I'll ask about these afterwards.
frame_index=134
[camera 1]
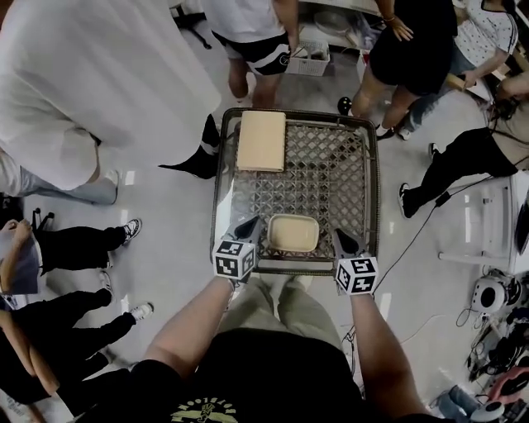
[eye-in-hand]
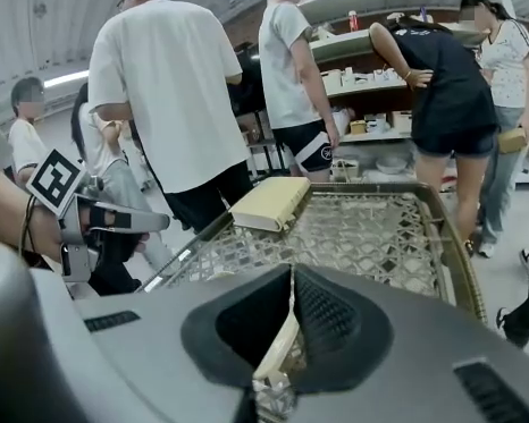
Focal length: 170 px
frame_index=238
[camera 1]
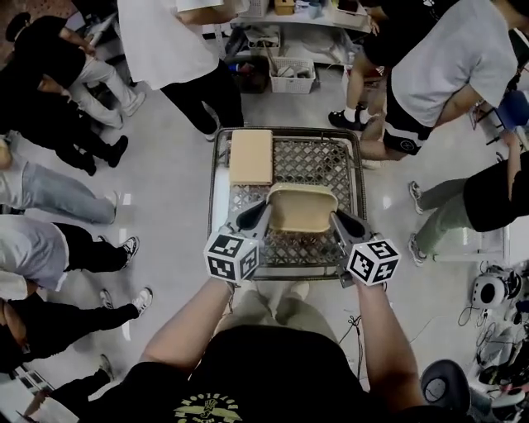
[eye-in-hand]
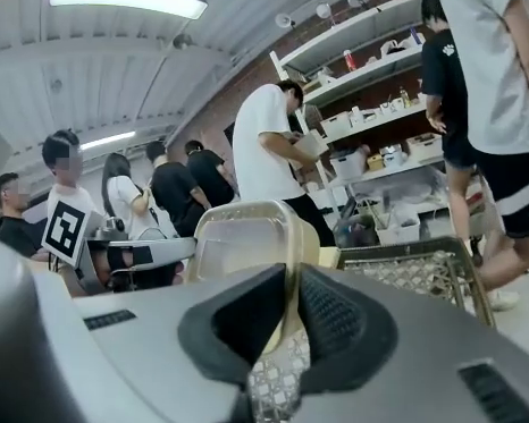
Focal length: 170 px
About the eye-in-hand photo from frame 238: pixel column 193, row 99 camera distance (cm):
264
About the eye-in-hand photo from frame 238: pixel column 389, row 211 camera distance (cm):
124
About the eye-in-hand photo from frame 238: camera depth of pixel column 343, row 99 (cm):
143
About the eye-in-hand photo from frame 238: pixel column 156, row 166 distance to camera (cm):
134
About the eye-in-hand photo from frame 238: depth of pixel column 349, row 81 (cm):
96
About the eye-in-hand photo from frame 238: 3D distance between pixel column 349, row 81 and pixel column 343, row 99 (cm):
55
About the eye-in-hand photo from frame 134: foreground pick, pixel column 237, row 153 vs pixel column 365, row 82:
pixel column 237, row 153
